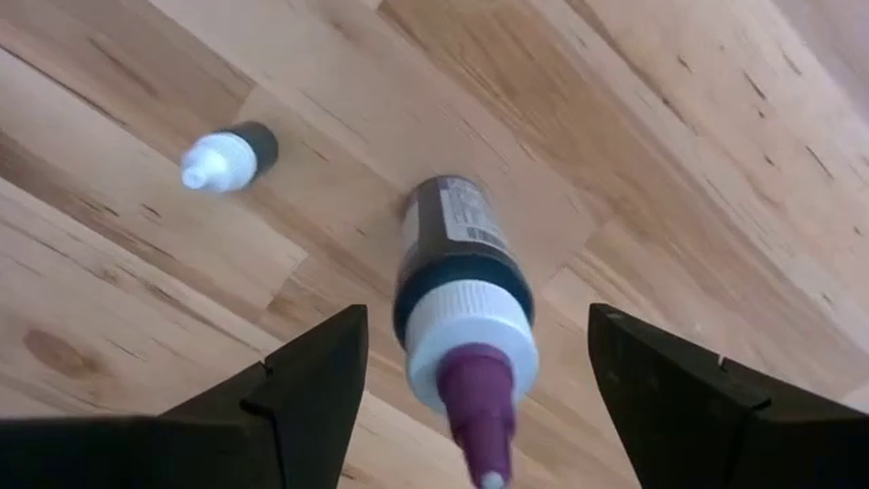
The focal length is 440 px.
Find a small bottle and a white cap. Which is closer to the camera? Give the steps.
Small bottle: at (234, 154), depth ~ 12.9 cm
White cap: at (469, 313), depth ~ 8.5 cm
Compare the depths: 8.5 < 12.9
Closer: white cap
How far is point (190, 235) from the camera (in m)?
0.17
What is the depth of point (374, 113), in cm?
16.0
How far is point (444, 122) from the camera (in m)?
0.16
